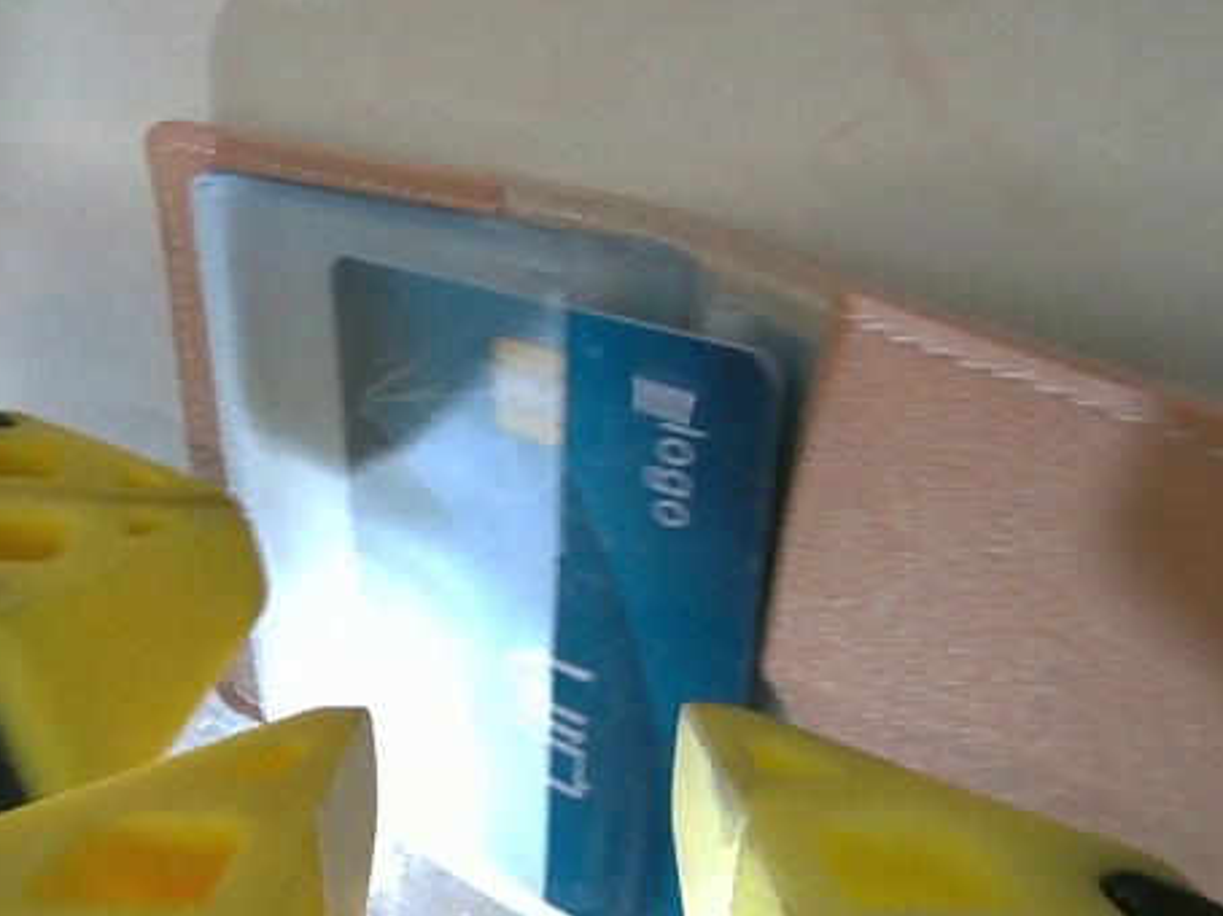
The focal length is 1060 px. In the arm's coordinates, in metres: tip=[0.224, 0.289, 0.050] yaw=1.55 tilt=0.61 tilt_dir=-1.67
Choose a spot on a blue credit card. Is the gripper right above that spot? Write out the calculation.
Blue credit card: at (567, 462)
Going straight down, the gripper lands at: (661, 619)
Gap right in the image ≈ -0.012 m
Gap up in the image ≈ 0.015 m
Image right, in the arm's axes = (cos(yaw), sin(yaw)) = (cos(1.55), sin(1.55)) = (0.021, 1.000)
Image up, in the arm's axes = (-sin(yaw), cos(yaw)) = (-1.000, 0.021)
Move = gap right × image right + gap up × image up = -0.012 × (0.021, 1.000) + 0.015 × (-1.000, 0.021) = (-0.015, -0.012) m
Target = tip + move = (0.224, 0.289) + (-0.015, -0.012) = (0.209, 0.277) m
Distance to move = √((-0.015)² + (-0.012)²) = 0.019 m
Lined up (within 0.02 m)? 0.019 < 0.02, so yes
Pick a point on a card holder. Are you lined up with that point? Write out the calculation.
Card holder: at (1076, 588)
Going straight down, the gripper lands at: (661, 619)
Gap right in the image ≈ 0.037 m
Gap up in the image ≈ 0.019 m
Image right, in the arm's axes = (cos(yaw), sin(yaw)) = (cos(1.55), sin(1.55)) = (0.021, 1.000)
Image up, in the arm's axes = (-sin(yaw), cos(yaw)) = (-1.000, 0.021)
Move = gap right × image right + gap up × image up = 0.037 × (0.021, 1.000) + 0.019 × (-1.000, 0.021) = (-0.018, 0.037) m
Target = tip + move = (0.224, 0.289) + (-0.018, 0.037) = (0.206, 0.326) m
Distance to move = √((-0.018)² + 0.037²) = 0.041 m
Lined up (within 0.02 m)? 0.041 ≥ 0.02, so no
